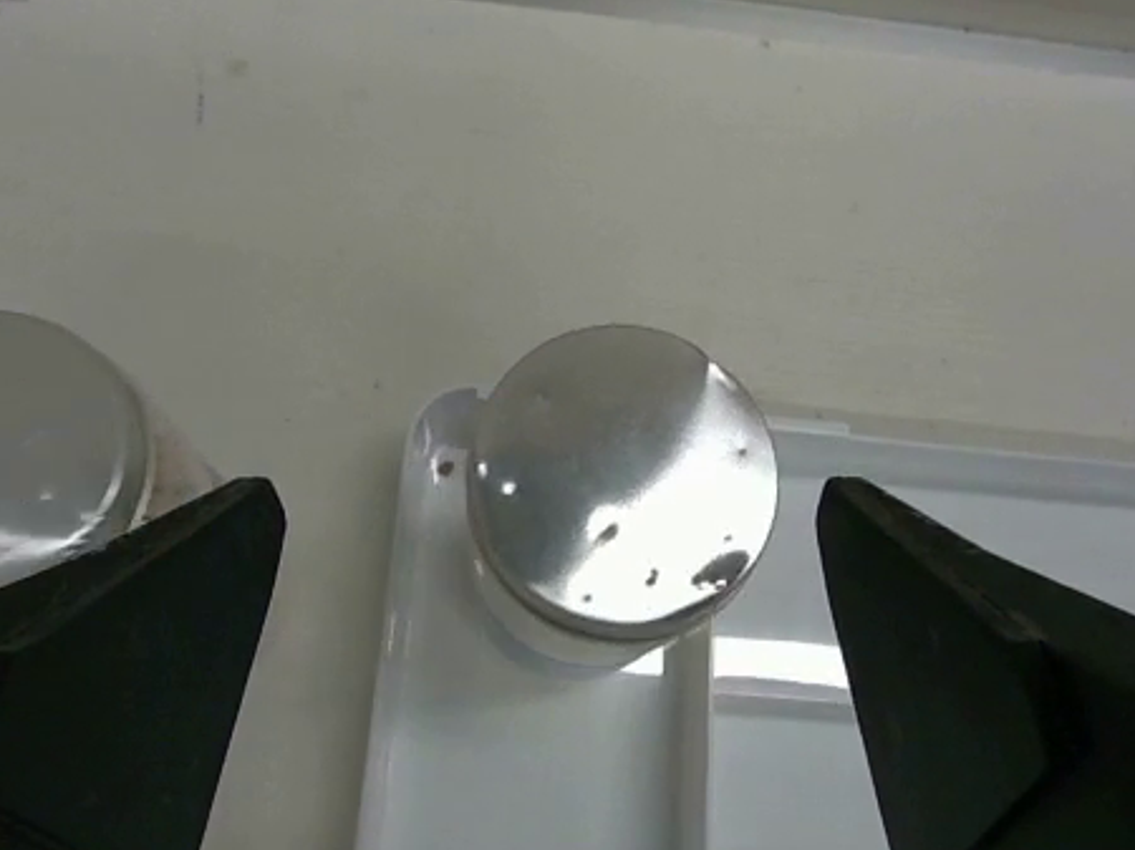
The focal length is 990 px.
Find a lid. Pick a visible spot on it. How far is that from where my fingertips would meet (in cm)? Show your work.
Where the fingertips would meet: at (544, 502), depth ≈ 14.9 cm
Lid: at (621, 477), depth ≈ 18.0 cm
Forward = object depth - fingertip depth = 18.0 - 14.9 = 3.1 cm
Right of the fingertips ≈ 1.3 cm
Down from the fingertips ≈ -0.1 cm
Distance = √(forward² + right² + down²) = √(3.1² + 1.3² + (-0.1)²) = 3.4 cm
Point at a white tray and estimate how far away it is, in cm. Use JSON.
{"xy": [664, 818], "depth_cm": 29.8}
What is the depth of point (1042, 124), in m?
0.410
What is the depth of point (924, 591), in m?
0.104
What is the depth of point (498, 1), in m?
0.406
